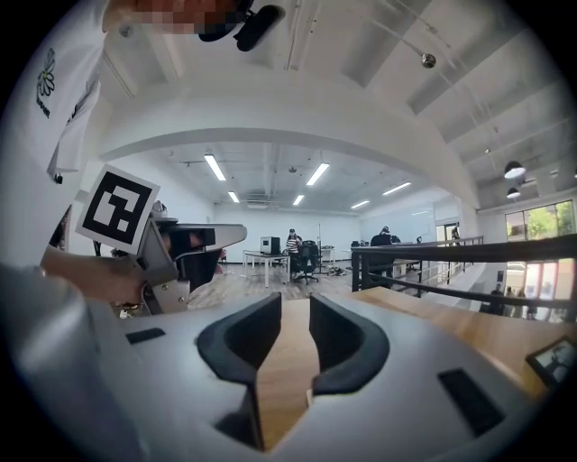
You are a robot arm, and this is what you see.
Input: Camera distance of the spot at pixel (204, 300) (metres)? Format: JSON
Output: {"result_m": 2.00}
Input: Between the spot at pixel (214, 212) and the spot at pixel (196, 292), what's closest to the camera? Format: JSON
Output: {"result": "spot at pixel (196, 292)"}
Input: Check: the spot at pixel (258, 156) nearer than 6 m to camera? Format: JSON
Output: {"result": true}
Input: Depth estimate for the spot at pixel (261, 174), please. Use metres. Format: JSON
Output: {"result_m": 4.49}
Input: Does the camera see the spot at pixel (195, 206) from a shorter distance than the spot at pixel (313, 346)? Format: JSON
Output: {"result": false}
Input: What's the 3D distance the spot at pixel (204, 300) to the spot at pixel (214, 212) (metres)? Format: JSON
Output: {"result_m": 4.68}
